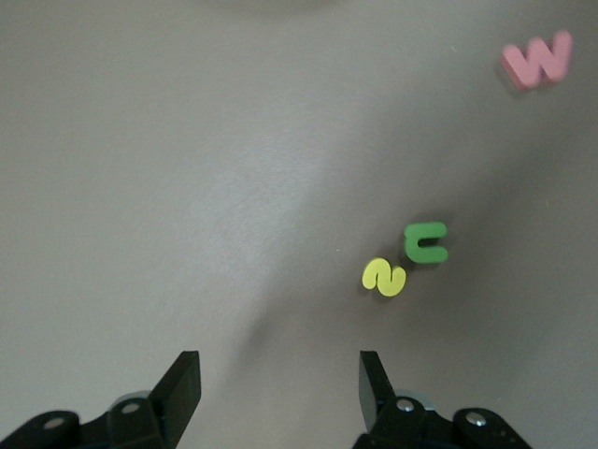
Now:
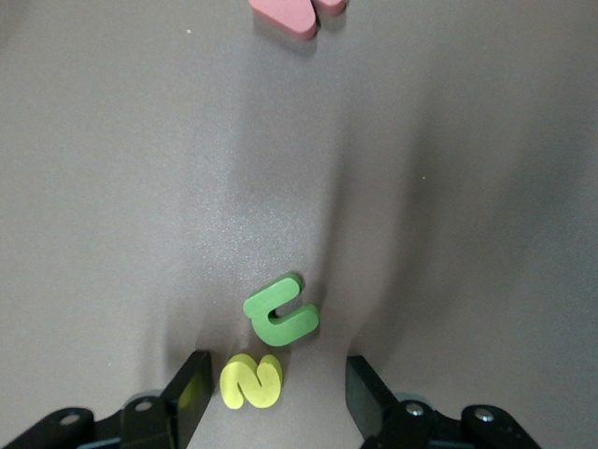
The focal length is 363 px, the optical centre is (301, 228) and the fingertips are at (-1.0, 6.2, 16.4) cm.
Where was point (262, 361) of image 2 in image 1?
[398, 267]
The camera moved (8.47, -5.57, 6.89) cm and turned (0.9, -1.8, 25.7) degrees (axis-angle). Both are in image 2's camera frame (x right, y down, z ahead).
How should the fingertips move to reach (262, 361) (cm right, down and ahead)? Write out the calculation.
In image 1: (398, 267)
Lens distortion: small
Corrected for the turn = (398, 267) rotated by (-0.9, 1.8, -25.7) degrees = (419, 224)
Disparity in x = 419 − 262 = 157 px
Pixels from centre = 419 − 301 = 118 px
Depth = (focal length × move right − pixels from centre × move ahead) ÷ disparity = (363 × 8.47 − 118 × 6.89) ÷ 157 = (3074.61 − 813.02) ÷ 157 = 2261.59 ÷ 157 = 14.4 cm
Right of the camera = (x − centre x) × depth ÷ focal length = (262 − 301) × 14.4 ÷ 363 = -1.5 cm
Down from the camera = (y − centre y) × depth ÷ focal length = (361 − 228) × 14.4 ÷ 363 = 5.3 cm
Offset = (right, down, depth) − fingertips = (-1.5, 5.3, 14.4) − (-1.0, 6.2, 16.4) = (-0.5, -0.9, -2.0) cm
Between the fingers? maybe
